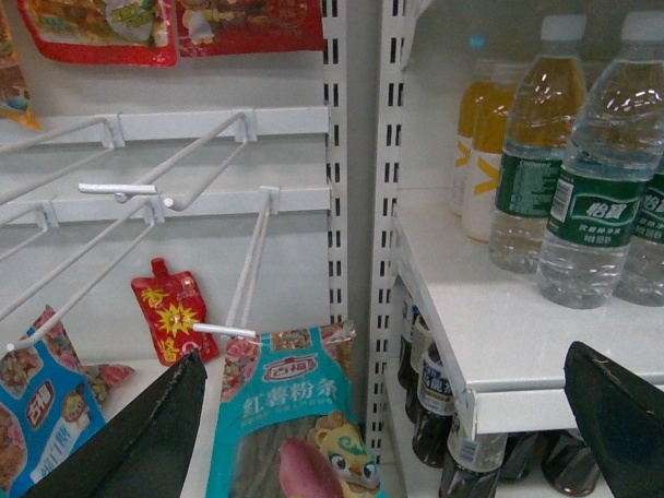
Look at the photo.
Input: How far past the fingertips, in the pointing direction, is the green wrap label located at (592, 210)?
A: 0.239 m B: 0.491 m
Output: A
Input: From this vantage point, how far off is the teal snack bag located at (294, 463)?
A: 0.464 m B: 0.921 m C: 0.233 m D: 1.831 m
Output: A
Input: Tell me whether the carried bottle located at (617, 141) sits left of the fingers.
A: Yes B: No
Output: B
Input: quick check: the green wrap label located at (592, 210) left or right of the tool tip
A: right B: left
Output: A
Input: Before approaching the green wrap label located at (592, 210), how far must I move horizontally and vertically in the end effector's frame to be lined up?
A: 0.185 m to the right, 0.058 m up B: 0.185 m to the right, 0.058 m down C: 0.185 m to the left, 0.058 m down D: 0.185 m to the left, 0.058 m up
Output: B
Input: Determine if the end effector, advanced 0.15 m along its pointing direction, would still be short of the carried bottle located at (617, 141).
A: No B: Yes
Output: B
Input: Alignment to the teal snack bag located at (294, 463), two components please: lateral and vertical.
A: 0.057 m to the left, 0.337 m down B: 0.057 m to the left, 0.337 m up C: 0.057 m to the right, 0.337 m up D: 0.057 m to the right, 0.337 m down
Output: A
